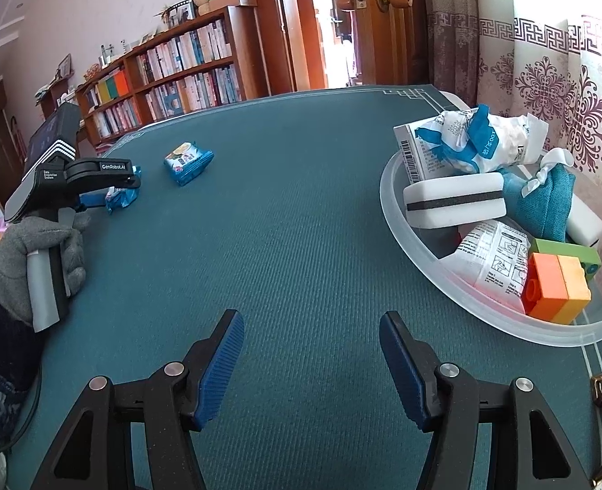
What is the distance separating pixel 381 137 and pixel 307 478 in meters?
0.338

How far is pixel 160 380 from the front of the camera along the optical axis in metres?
0.068

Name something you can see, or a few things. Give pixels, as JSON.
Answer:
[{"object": "clear plastic bowl", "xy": [426, 248]}]

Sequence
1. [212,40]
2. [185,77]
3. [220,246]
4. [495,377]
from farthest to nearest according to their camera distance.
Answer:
1. [185,77]
2. [212,40]
3. [220,246]
4. [495,377]

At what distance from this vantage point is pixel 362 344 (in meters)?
0.139

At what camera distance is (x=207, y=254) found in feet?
0.698

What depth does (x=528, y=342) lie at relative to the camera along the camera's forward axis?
4.38 inches

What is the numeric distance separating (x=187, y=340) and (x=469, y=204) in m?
0.190

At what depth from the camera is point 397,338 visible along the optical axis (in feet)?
0.302

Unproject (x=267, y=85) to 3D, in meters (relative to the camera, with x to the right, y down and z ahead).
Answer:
(-0.183, -0.846, 1.291)

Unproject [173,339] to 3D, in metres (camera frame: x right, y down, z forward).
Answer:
(-0.084, 0.062, 0.159)

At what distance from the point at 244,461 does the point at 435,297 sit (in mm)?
140

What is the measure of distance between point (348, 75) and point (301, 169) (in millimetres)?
3079

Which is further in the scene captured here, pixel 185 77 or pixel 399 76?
pixel 185 77

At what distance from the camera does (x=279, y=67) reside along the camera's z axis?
3.992ft

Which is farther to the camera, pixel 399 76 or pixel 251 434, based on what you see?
pixel 399 76

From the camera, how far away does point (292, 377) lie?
0.435 ft

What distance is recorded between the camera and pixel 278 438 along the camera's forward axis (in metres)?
0.109
